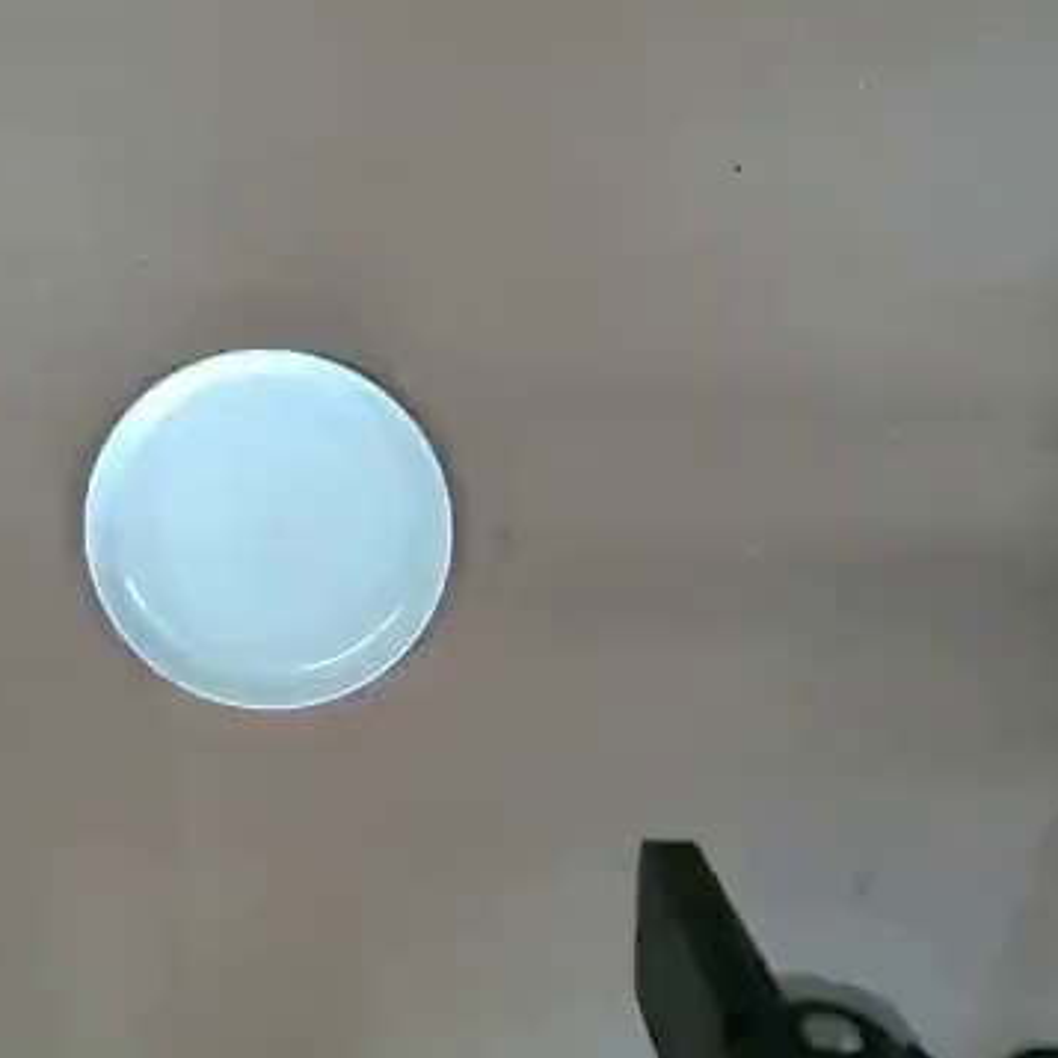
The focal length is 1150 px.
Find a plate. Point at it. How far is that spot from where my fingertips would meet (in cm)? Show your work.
Where the fingertips would meet: pixel (305, 858), depth ≈ 15.6 cm
Plate: pixel (265, 499), depth ≈ 58.5 cm
Ahead = object depth - fingertip depth = 58.5 - 15.6 = 42.9 cm
Right of the fingertips ≈ -4.3 cm
Down from the fingertips ≈ -4.3 cm
Straight-line distance = √(ahead² + right² + down²) = √(42.9² + (-4.3)² + (-4.3)²) = 43.3 cm
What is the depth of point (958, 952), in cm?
64.3
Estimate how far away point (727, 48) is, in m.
0.559
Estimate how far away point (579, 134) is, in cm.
56.5
